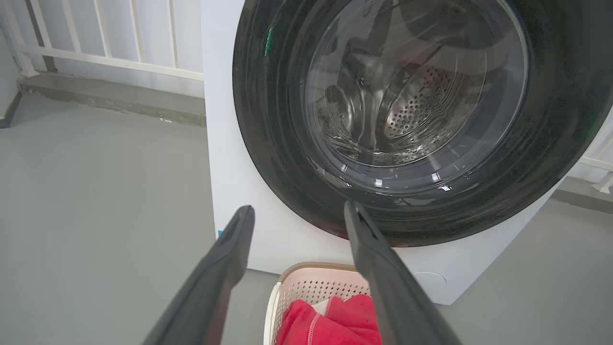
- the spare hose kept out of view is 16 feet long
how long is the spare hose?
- 16 feet
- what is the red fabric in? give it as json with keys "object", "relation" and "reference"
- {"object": "red fabric", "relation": "in", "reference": "basket"}
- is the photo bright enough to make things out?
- yes, the scene is evenly lit and easy to make out.
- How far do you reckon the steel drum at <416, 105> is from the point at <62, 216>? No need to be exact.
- 85 cm
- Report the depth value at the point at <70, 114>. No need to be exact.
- 105 cm
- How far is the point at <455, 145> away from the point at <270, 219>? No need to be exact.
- 34 cm
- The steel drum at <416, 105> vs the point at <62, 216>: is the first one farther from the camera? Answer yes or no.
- no
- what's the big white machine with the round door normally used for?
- washing clothes
